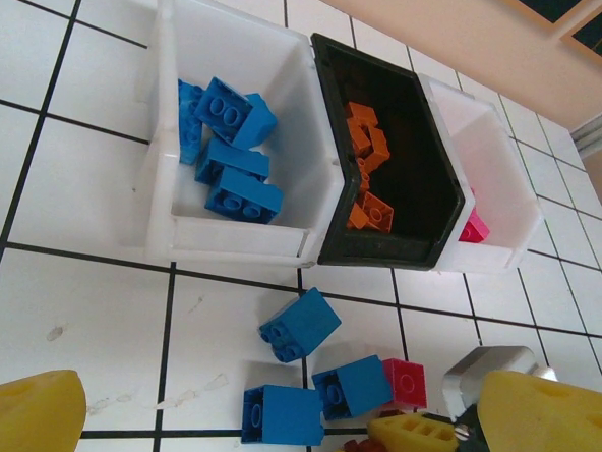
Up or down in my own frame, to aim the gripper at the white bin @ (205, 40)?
up
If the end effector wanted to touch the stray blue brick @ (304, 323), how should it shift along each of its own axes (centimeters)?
right by 1.7 centimeters, down by 9.3 centimeters, forward by 14.6 centimeters
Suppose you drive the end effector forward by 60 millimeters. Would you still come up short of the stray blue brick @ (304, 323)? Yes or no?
yes
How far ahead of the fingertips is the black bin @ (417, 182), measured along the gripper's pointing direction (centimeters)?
about 27.3 centimeters
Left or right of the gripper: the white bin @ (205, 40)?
left
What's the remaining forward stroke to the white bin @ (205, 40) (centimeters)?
about 26.6 centimeters
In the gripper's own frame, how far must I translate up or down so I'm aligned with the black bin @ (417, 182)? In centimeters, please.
down by 3.7 centimeters
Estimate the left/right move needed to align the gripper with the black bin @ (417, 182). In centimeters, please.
right by 12.3 centimeters
